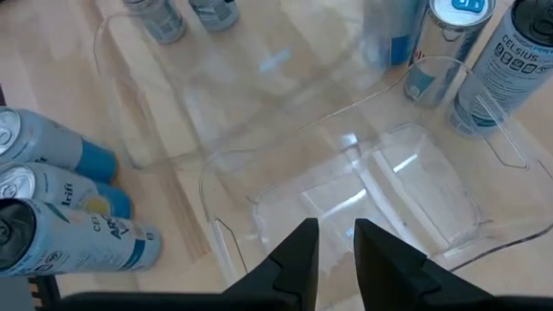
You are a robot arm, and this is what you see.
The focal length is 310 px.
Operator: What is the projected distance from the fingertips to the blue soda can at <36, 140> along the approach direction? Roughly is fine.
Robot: 0.19 meters
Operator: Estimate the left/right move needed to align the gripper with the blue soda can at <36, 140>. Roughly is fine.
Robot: Left by 0.27 meters
